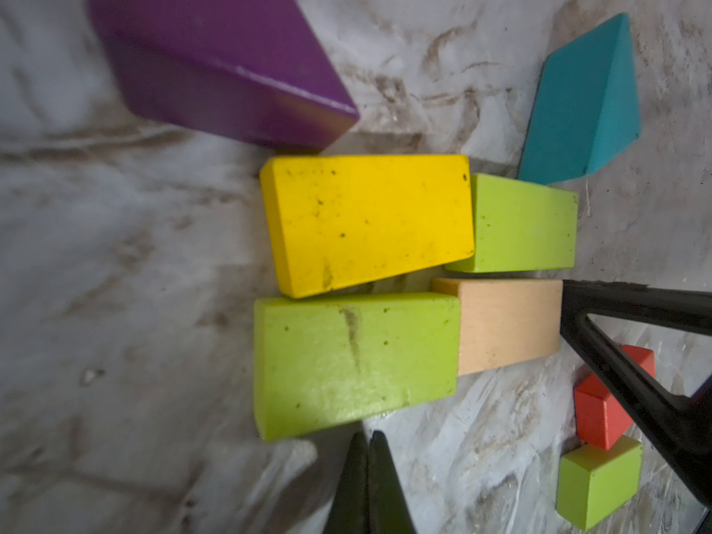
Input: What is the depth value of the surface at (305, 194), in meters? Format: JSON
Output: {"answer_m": 0.069}
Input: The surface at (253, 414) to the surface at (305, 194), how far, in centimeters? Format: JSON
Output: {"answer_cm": 5.6}
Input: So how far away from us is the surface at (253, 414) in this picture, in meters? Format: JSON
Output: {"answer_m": 0.081}
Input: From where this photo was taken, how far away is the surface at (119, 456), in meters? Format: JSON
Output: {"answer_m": 0.068}
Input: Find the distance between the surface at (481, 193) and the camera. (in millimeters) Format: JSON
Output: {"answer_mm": 95}
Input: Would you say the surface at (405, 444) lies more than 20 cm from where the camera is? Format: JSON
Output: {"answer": false}
